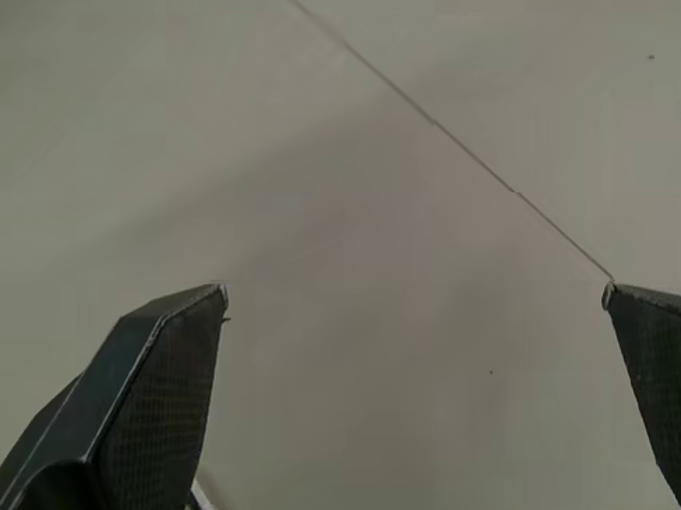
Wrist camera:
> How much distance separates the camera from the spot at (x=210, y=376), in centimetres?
9.3
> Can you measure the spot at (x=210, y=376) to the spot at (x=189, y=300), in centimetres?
1.5
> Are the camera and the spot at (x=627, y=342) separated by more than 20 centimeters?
No.
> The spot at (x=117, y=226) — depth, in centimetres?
17.7
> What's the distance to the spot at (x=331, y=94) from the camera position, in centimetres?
22.1
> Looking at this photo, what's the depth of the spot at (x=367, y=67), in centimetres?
23.2
